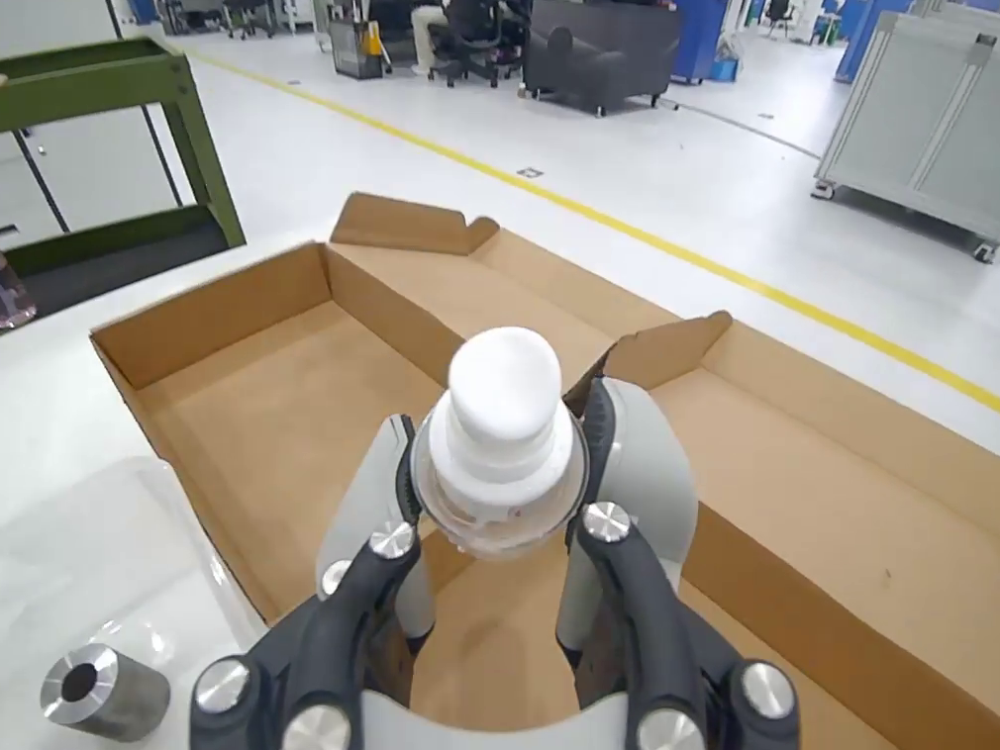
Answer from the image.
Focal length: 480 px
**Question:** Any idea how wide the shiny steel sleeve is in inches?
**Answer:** about 1.6 inches

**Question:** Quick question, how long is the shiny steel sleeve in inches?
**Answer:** about 2.4 inches

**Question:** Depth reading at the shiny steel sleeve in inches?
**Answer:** about 8.5 inches

